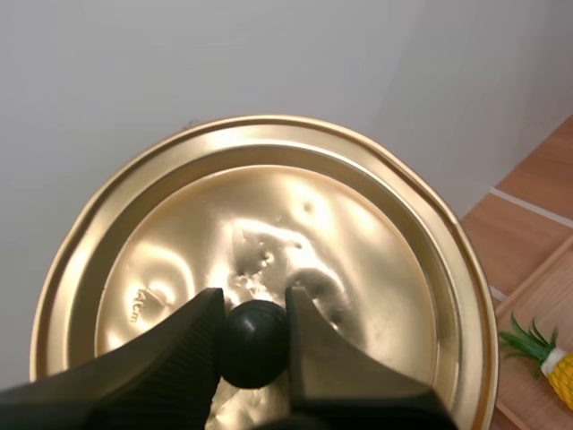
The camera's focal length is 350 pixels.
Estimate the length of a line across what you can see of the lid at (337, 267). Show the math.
True size ≈ 15.8 cm
Edge pixels: (67, 236), (486, 284)
Size in the image = √((486 − 67)² + (284 − 236)²) = 422 px
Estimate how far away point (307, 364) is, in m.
0.067
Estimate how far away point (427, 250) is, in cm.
13.2
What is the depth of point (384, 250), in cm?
13.9
